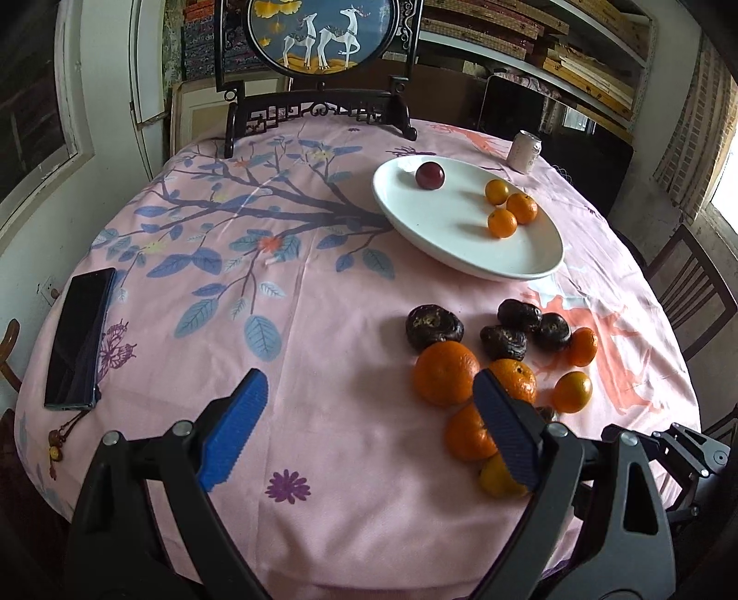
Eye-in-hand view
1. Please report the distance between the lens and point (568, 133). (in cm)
About 177.2 cm from the camera.
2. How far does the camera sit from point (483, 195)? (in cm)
It's 39.0 cm away.
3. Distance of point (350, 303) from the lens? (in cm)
Point (350, 303) sits about 23.8 cm away.
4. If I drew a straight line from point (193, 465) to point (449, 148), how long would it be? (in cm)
63.1 cm
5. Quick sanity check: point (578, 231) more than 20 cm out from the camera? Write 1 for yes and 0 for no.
1
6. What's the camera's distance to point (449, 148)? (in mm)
Somewhere near 530 mm.
